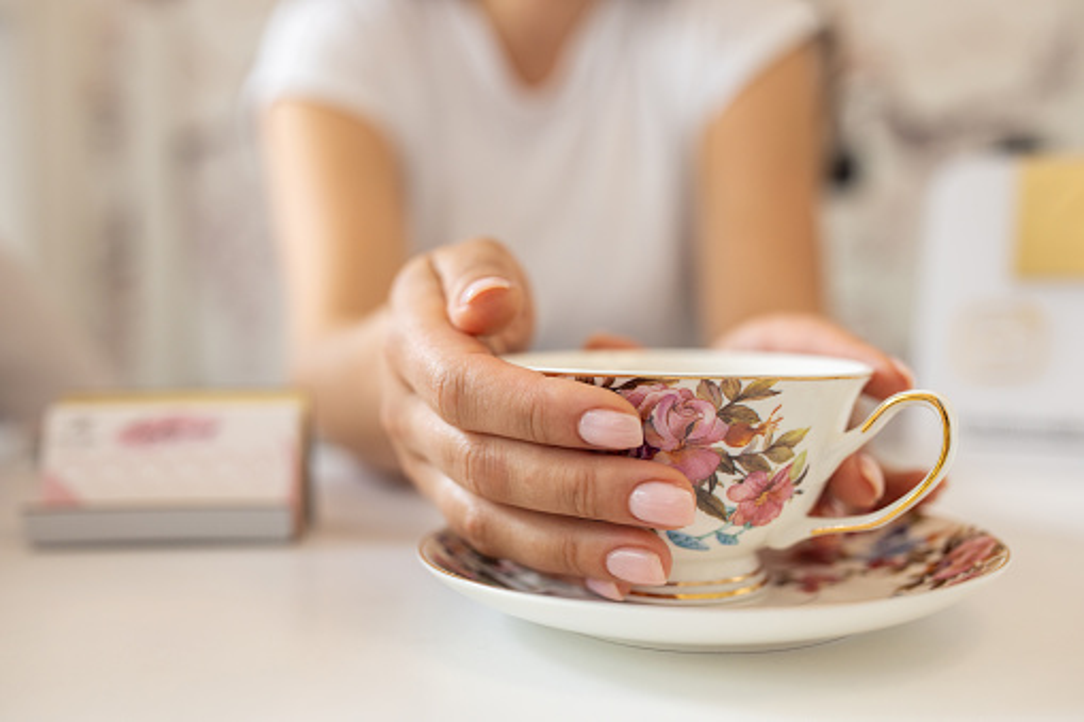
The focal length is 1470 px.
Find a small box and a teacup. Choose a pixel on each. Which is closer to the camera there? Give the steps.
Small box: pixel (173, 467), depth ≈ 48.4 cm
Teacup: pixel (746, 452), depth ≈ 37.0 cm
Depths: 37.0 < 48.4
Closer to the camera: teacup
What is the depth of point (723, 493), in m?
0.373
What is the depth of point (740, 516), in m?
0.377
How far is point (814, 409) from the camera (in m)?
0.376
